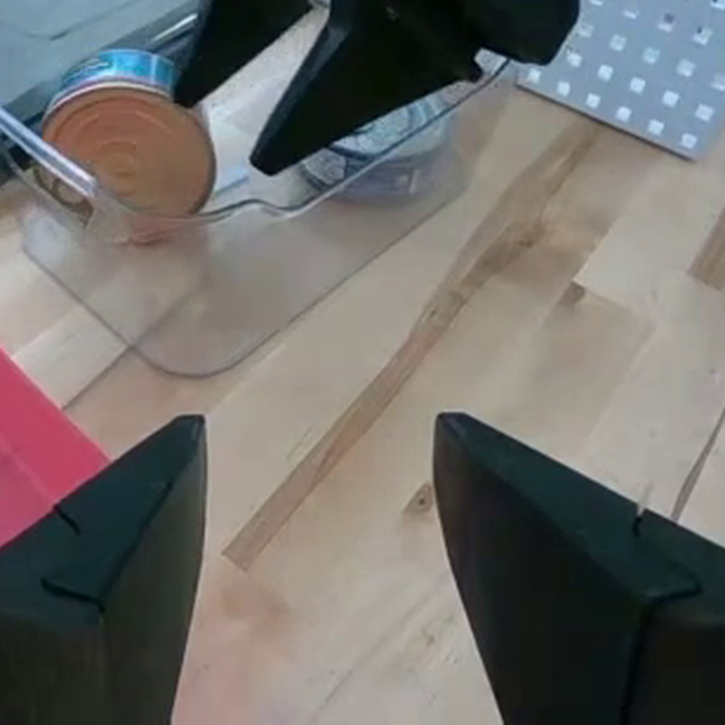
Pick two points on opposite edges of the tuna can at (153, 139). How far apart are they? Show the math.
Physical size: about 7.5 cm
Opposite edges: (72, 71), (211, 187)
Size in pixels = sqrt((211 - 72)^2 + (187 - 71)^2) = 181 px
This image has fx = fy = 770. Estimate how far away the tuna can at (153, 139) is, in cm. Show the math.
Distance from the camera = focal length * physical size / size in pixels = 770 * 7.5 / 181 = 31.9 cm
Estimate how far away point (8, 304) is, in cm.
36.2
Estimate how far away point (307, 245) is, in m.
0.394
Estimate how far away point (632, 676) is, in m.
0.061
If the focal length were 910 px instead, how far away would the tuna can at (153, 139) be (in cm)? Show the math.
Distance from the camera = focal length * physical size / size in pixels = 910 * 7.5 / 181 = 37.7 cm
